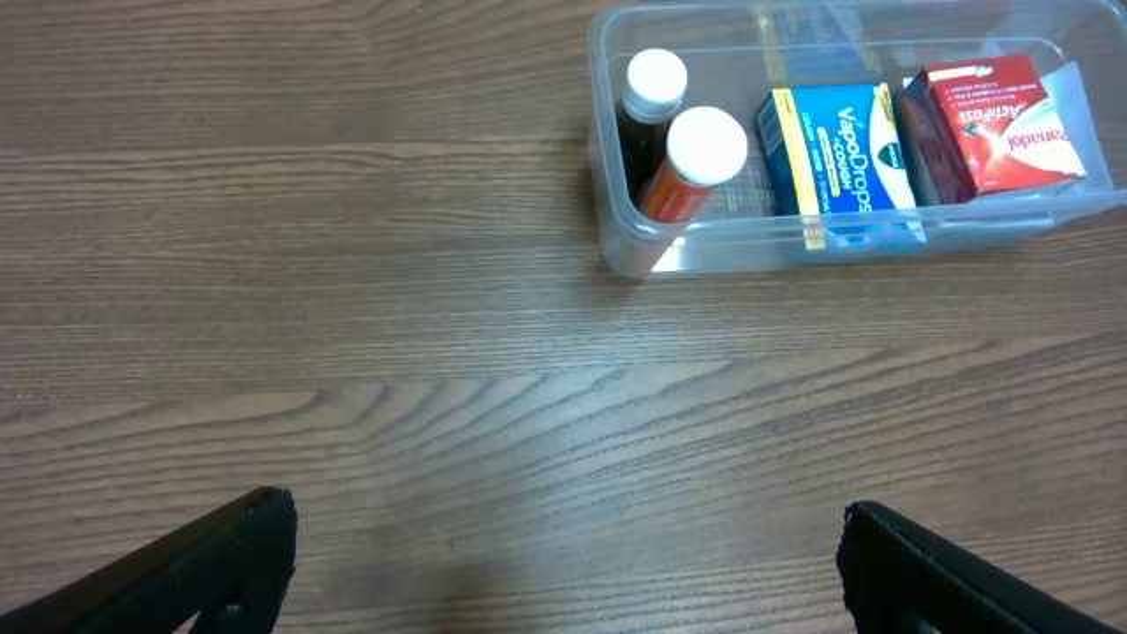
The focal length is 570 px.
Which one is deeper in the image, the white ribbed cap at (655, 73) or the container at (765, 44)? The container.
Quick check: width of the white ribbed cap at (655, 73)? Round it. Roughly 1 inch.
